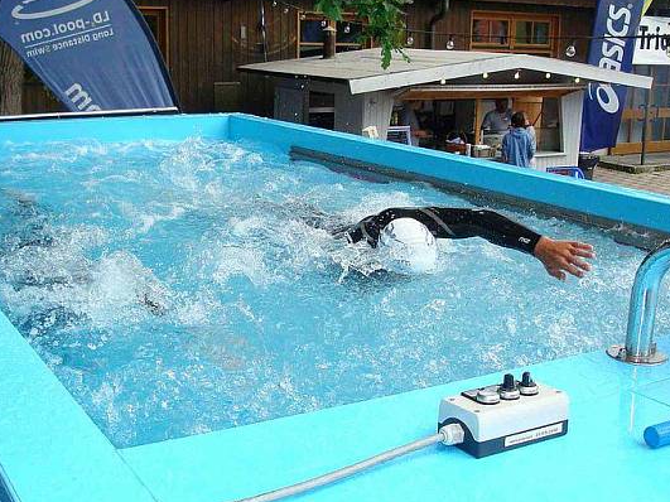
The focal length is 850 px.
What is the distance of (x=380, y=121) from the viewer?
32.8 ft

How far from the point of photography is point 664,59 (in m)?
13.4

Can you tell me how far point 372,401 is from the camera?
5.36 ft

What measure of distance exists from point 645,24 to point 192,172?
357 inches

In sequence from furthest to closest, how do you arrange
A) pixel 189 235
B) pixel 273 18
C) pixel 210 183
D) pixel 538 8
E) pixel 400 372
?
1. pixel 538 8
2. pixel 273 18
3. pixel 210 183
4. pixel 189 235
5. pixel 400 372

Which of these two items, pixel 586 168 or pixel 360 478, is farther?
pixel 586 168

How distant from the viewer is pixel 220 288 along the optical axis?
3.64 m

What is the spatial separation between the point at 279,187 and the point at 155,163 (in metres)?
1.30

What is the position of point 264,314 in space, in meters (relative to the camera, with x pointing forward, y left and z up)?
(3.37, 0.28, -0.25)

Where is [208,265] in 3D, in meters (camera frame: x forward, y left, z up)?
(3.93, 0.59, -0.07)

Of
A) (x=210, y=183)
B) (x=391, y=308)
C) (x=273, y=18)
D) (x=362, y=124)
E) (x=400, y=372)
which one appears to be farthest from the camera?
(x=273, y=18)

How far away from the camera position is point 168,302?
3.45 m

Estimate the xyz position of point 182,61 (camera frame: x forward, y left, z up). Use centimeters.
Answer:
(1103, 200, 249)

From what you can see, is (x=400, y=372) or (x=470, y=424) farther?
(x=400, y=372)

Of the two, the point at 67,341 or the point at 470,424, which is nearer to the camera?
the point at 470,424

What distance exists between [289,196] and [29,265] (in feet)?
6.72

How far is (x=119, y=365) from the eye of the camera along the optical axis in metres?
2.82

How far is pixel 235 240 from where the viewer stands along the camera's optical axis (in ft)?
14.2

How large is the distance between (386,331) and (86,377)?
44.7 inches

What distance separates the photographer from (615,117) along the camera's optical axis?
39.3 ft

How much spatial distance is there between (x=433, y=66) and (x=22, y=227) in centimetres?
625

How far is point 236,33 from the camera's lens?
11476 millimetres

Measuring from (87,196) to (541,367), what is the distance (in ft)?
13.6
